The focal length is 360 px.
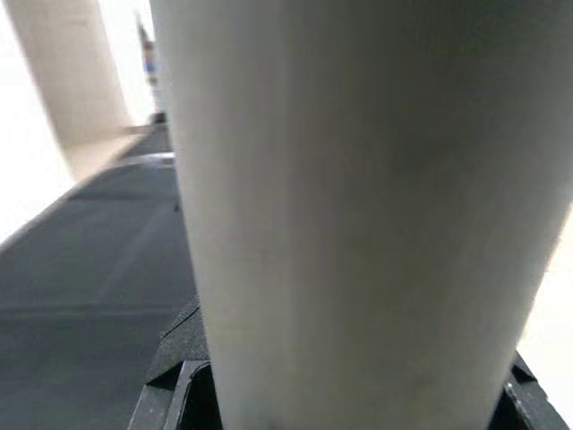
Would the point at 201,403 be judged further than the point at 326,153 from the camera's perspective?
Yes

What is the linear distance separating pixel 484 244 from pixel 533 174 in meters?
0.01

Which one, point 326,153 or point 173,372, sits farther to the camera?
point 173,372

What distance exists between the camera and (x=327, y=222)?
4.5cm

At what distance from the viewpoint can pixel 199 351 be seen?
0.216 ft

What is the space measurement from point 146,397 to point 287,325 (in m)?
0.03

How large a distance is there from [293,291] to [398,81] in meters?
0.03

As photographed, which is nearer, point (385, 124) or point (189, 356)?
point (385, 124)

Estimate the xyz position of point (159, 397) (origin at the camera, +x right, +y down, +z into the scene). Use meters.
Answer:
(-0.022, 0.032, 0.061)

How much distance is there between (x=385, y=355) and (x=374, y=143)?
0.105 feet

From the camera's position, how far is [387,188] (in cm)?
4.3

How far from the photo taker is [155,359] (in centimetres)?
6.6

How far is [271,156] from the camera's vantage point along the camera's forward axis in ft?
0.14

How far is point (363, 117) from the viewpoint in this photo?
0.04 metres

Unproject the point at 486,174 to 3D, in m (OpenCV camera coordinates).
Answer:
(0.024, -0.004, 0.043)

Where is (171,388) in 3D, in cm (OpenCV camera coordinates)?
(-2.0, 3.1, 6.2)

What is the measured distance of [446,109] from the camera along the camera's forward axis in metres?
0.04

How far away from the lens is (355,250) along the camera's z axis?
0.05 m

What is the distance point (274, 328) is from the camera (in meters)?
0.05
